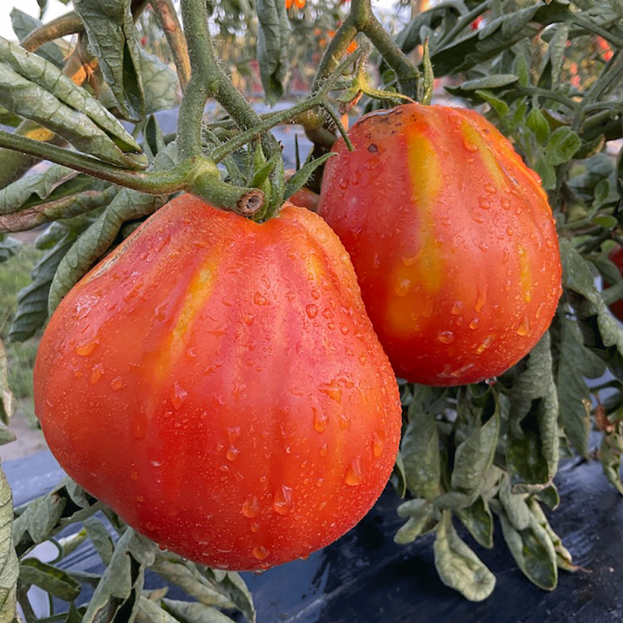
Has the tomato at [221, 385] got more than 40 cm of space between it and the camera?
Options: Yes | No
No
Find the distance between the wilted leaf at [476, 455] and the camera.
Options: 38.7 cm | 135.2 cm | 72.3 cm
38.7 cm
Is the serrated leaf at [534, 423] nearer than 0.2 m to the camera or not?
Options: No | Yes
No
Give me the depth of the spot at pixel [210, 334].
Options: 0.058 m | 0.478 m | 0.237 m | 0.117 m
0.237 m
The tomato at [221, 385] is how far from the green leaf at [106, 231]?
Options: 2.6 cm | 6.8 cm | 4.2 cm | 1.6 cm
6.8 cm
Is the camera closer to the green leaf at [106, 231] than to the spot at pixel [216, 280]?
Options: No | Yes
No
